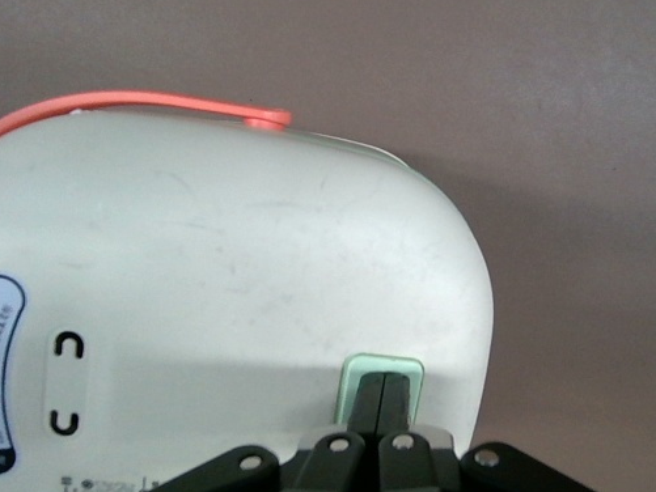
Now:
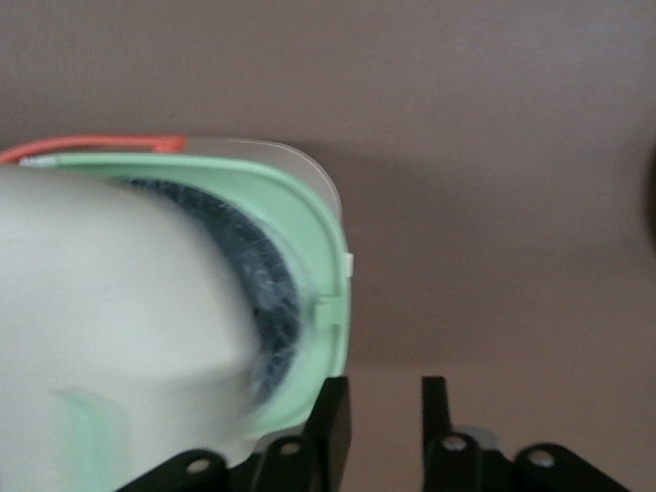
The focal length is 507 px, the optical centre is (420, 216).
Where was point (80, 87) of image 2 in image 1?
[149, 49]
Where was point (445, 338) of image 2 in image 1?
[533, 415]
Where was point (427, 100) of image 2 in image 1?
[558, 120]
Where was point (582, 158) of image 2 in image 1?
out of view
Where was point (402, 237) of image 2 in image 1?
[501, 283]
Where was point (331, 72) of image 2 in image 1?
[450, 71]
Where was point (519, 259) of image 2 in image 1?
[637, 329]
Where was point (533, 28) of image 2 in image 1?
out of view
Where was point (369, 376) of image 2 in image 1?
hidden
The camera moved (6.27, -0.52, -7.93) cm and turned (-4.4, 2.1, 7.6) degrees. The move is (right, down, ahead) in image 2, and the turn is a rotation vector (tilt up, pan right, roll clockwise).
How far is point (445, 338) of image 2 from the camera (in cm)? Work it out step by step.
Match in image 1: (533, 415)
Lens distortion: small
Without the rotation = (533, 415) rotated by (4.4, -2.1, -7.6) degrees = (533, 355)
Parallax in x = 533 - 445 = 88 px
Pixels from centre = 533 - 420 = 113 px
Depth = (focal length * move right - pixels from centre * move ahead) / parallax = (507 * 6.27 - 113 * (-7.93)) / 88 = (3178.89 - (-896.09)) / 88 = 4074.98 / 88 = 46.3 cm
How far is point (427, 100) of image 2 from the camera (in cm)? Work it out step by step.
Match in image 1: (558, 120)
Lens distortion: small
Without the rotation = (558, 120) rotated by (4.4, -2.1, -7.6) degrees = (524, 64)
Parallax in x = 524 - 427 = 97 px
Pixels from centre = 524 - 420 = 104 px
Depth = (focal length * move right - pixels from centre * move ahead) / parallax = (507 * 6.27 - 104 * (-7.93)) / 97 = (3178.89 - (-824.72)) / 97 = 4003.61 / 97 = 41.3 cm
